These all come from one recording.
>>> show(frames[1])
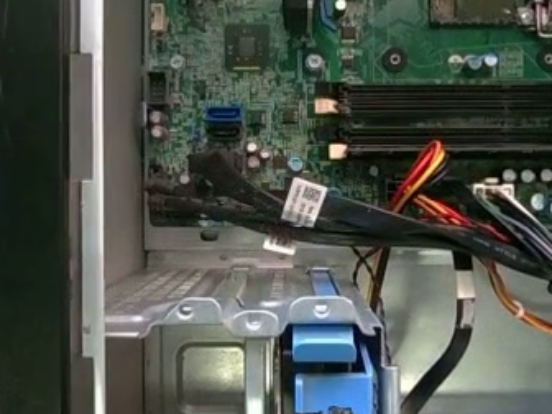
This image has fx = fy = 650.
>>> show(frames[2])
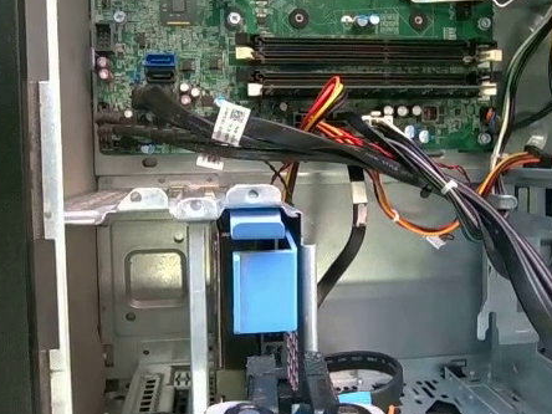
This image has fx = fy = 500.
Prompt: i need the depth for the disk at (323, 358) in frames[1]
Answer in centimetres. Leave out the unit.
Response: 17.2

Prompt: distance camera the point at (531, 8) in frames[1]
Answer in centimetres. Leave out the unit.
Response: 30.8

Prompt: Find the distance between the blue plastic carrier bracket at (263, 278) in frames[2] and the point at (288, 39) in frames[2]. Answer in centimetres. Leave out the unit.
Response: 17.4

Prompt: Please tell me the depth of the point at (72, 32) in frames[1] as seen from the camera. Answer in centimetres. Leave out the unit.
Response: 16.2

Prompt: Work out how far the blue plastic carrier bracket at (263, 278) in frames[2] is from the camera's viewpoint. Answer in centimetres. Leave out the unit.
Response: 15.8

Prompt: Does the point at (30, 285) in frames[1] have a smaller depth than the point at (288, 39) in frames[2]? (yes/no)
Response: Yes

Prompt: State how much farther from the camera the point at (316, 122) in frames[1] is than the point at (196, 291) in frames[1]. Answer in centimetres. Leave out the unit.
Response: 8.3

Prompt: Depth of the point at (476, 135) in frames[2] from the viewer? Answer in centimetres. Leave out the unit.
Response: 31.4

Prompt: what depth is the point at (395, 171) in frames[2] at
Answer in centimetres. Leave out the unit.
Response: 25.0

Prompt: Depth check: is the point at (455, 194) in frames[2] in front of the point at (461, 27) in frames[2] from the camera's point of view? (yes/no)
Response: Yes

